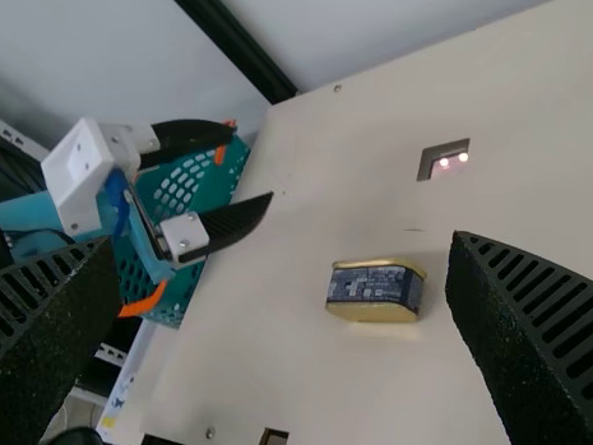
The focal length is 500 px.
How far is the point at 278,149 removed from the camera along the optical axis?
0.851 meters

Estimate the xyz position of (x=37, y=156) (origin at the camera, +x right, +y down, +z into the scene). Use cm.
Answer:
(-64.3, -16.4, 127.3)

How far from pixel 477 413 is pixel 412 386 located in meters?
0.069

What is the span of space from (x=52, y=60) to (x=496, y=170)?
39.04 inches

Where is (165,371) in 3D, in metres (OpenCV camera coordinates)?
(-0.191, 0.218, 0.724)

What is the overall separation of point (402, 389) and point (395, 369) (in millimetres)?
23

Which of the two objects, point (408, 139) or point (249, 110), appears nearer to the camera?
point (408, 139)

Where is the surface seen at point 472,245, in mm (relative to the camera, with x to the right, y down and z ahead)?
(38, 5, 107)

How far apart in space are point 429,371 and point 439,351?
0.071 feet

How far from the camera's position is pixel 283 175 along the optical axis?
0.803m

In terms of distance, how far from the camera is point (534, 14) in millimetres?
638

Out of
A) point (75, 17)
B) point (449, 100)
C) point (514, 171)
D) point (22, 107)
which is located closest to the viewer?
point (514, 171)

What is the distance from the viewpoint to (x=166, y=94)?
1108 millimetres

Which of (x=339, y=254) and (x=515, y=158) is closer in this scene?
(x=515, y=158)

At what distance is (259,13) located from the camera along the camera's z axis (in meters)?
0.844

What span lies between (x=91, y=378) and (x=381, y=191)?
4.110 ft

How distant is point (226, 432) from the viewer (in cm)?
58.2

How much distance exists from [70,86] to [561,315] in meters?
1.277

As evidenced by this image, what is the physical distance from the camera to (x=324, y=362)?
0.547 meters

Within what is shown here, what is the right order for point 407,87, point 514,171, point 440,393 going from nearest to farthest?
point 440,393
point 514,171
point 407,87

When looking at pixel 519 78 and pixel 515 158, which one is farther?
pixel 519 78

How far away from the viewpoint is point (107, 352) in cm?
134.2

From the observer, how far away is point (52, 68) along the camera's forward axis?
114.5 centimetres
